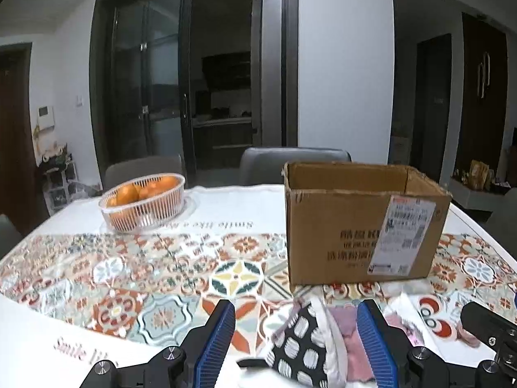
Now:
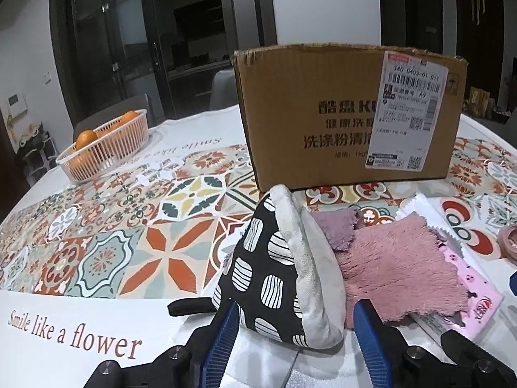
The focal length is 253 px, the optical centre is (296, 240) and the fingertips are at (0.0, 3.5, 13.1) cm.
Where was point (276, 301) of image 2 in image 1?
[313, 364]
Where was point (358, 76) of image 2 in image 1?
[370, 213]
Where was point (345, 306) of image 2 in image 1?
[347, 368]
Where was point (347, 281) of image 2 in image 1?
[349, 354]
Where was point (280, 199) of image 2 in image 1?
[319, 309]
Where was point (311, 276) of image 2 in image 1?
[334, 353]
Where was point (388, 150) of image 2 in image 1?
[385, 262]
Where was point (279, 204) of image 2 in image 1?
[318, 313]
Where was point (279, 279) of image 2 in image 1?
[315, 353]
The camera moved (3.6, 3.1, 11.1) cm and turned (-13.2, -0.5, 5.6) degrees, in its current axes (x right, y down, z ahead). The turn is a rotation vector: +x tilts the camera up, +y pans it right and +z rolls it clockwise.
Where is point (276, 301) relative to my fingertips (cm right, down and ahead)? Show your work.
In image 1: (313, 364)
Lens distortion: too large to triangulate
Estimated depth ≈ 12.1 cm
Right of the camera = (x - centre x) × depth / focal length = (276 - 296) × 12.1 / 253 = -1.0 cm
Down from the camera = (y - centre y) × depth / focal length = (301 - 240) × 12.1 / 253 = 2.9 cm
From the fingertips = (right, down, depth) - fingertips = (-1.0, 2.9, 12.1) - (0.0, 3.5, 13.1) = (-1.0, -0.6, -1.0) cm
Between the fingers? yes
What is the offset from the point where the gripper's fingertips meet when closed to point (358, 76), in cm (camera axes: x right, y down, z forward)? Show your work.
In image 1: (370, 213)
Lens distortion: too large to triangulate
Estimated depth ≈ 18.0 cm
Right of the camera ≈ 5.4 cm
Down from the camera ≈ -14.2 cm
From the fingertips = (right, down, depth) - fingertips = (5.4, -14.2, 18.0) - (0.0, 3.5, 13.1) = (5.4, -17.7, 4.9) cm
Between the fingers? no
